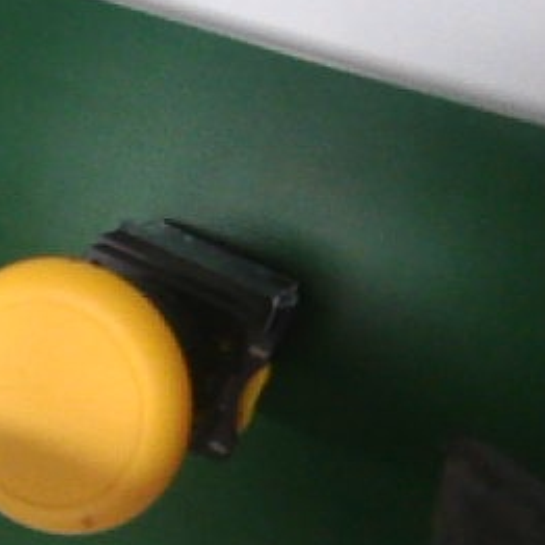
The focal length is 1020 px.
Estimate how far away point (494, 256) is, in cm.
19.1
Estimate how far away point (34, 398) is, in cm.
14.8
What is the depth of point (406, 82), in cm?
25.5
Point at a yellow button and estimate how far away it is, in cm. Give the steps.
Location: (59, 373)
Opposite edges: (62, 258), (62, 531)
Size in the image = 531 - 258 = 273 px
Actual size: about 3.9 cm
Distance = focal length * actual size / size in the image = 1020 * 3.9 / 273 = 14.6 cm
